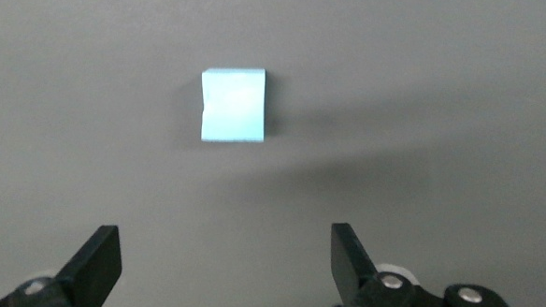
So how far away from us is the blue block in this picture?
1. 52.1 centimetres
2. 21.1 centimetres
3. 81.8 centimetres
4. 33.2 centimetres
4. 33.2 centimetres

